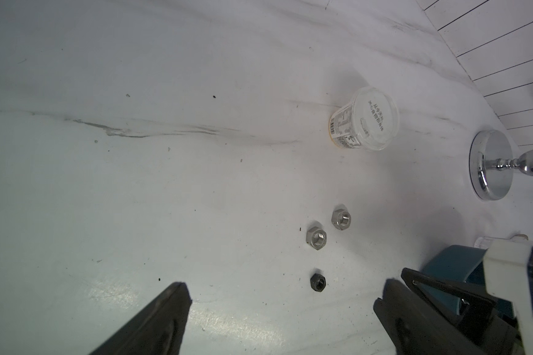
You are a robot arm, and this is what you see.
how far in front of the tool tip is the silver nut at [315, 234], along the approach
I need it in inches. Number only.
5.6
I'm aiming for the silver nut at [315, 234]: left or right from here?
right
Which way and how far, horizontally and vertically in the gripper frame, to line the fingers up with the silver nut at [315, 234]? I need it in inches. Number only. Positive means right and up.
1.9, -4.0
